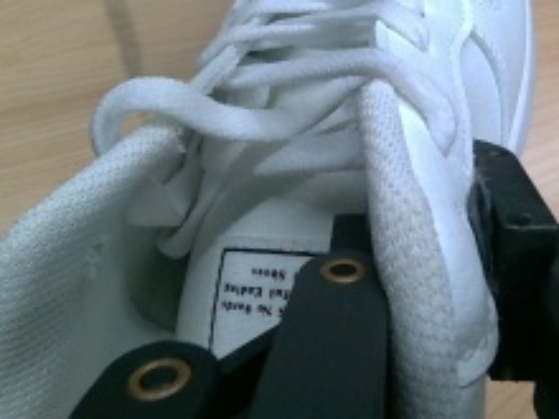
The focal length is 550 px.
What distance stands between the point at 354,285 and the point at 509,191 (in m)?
0.033

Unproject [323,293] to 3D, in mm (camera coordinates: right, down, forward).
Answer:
(6, 11, 74)

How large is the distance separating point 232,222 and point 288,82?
0.098 ft

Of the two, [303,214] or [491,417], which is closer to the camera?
[303,214]

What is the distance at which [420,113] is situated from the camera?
0.091 metres

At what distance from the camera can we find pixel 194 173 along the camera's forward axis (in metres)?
0.115

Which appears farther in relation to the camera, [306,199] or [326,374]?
[306,199]

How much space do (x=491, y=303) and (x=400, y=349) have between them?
0.017 meters

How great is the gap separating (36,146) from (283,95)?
0.552 feet

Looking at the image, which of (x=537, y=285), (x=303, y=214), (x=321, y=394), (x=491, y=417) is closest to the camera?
(x=321, y=394)

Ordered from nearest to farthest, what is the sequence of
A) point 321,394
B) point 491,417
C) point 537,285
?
point 321,394, point 537,285, point 491,417

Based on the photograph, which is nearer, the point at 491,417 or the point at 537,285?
the point at 537,285

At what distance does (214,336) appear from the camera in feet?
0.345

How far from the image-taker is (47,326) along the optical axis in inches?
3.64

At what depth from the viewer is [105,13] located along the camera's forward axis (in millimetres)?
273

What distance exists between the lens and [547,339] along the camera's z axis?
2.91 inches

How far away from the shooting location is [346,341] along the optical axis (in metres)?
0.065

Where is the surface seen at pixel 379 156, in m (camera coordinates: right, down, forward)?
(0.015, -0.008, 0.082)

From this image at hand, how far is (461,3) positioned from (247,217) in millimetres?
73

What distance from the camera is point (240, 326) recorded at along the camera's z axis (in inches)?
4.10

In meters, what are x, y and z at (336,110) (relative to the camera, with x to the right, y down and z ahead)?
(0.011, -0.018, 0.101)

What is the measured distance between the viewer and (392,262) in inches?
2.91
